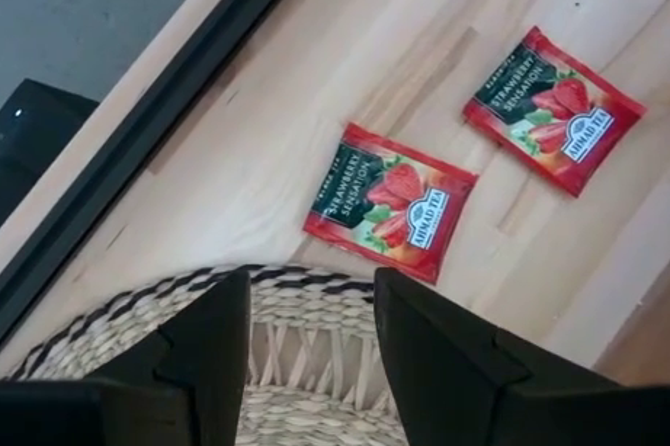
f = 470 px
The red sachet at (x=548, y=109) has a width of 7.3 cm.
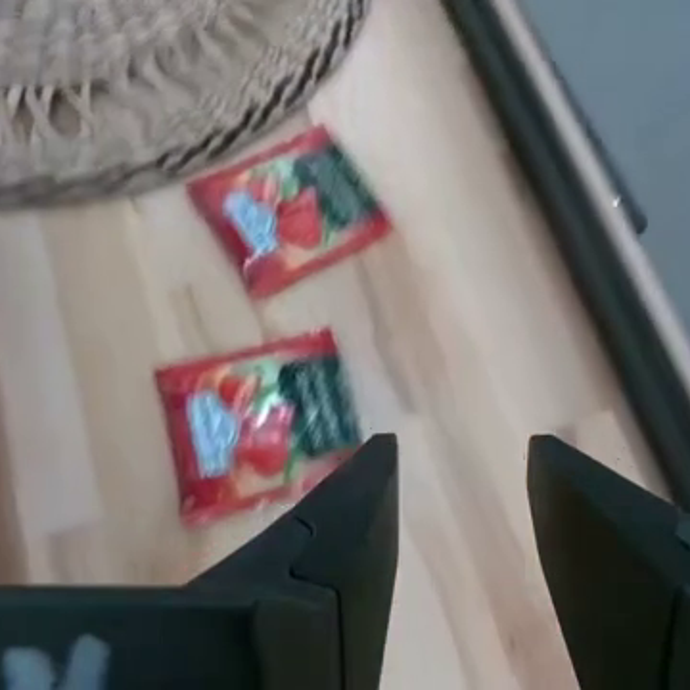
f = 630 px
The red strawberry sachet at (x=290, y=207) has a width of 7.1 cm.
